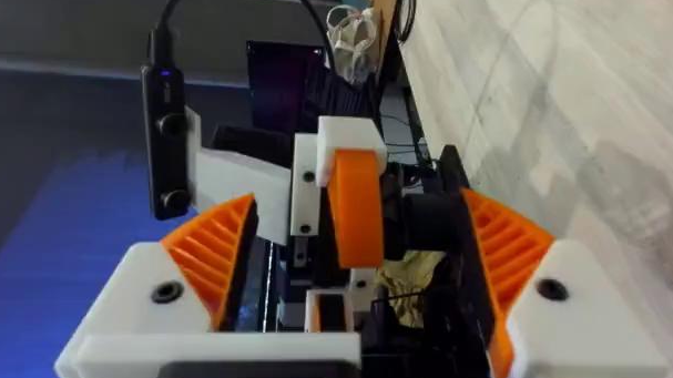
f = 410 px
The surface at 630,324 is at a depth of 9.6 cm.
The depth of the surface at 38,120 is 310.3 cm.
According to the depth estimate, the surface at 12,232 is 251.0 cm from the camera.
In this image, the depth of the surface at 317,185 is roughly 26.5 cm.
